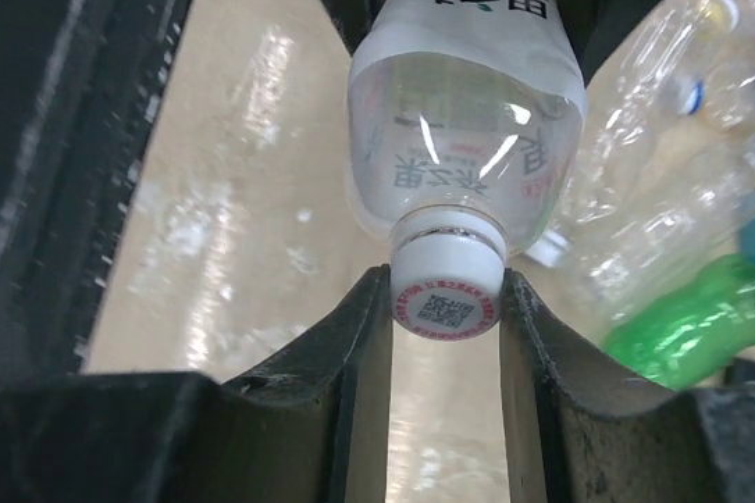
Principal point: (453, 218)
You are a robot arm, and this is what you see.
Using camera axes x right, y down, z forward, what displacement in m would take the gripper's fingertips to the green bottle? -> (0.161, 0.053, 0.206)
